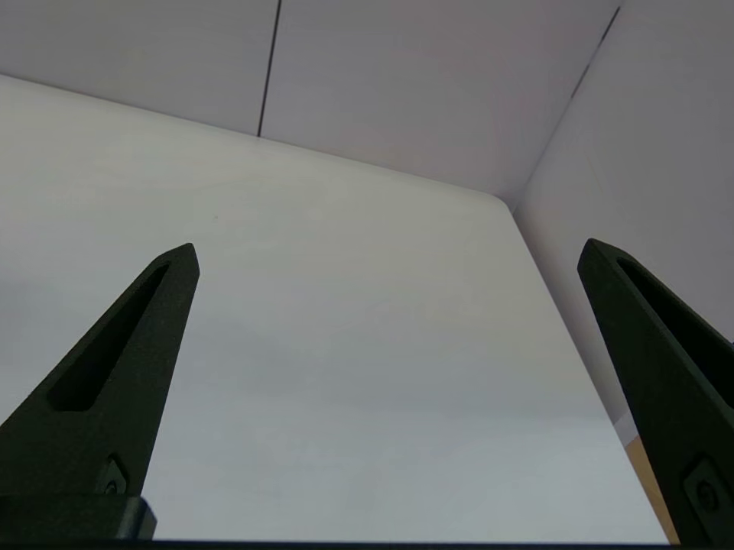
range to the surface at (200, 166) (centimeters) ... 55.3
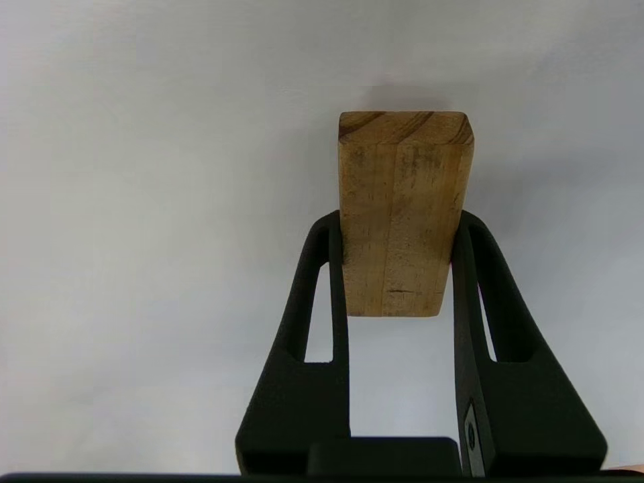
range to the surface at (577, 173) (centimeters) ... 15.6
